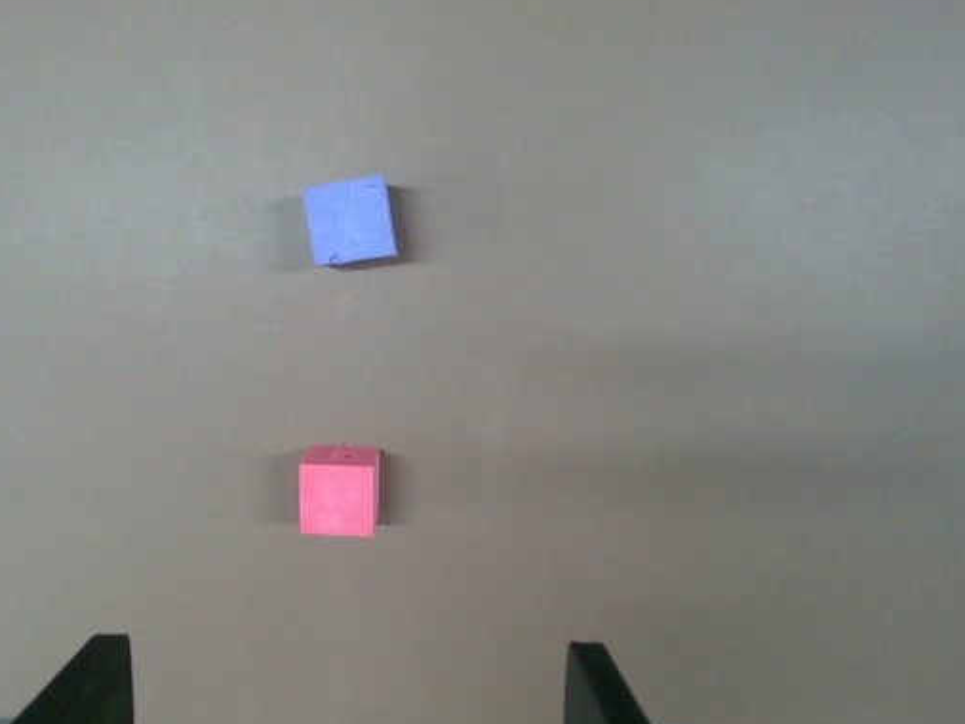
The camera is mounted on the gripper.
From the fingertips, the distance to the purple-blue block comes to 438 mm.
